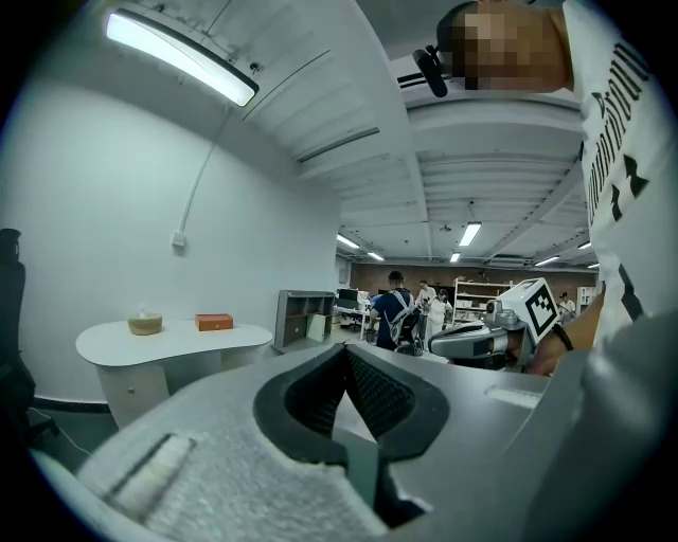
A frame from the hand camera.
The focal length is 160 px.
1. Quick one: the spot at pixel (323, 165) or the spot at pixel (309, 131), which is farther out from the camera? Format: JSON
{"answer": "spot at pixel (323, 165)"}
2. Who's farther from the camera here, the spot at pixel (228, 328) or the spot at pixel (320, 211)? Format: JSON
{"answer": "spot at pixel (320, 211)"}
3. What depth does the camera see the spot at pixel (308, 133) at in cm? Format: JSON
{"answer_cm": 131}
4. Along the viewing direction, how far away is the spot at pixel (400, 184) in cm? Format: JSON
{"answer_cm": 199}
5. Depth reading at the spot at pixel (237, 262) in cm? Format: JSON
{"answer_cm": 126}
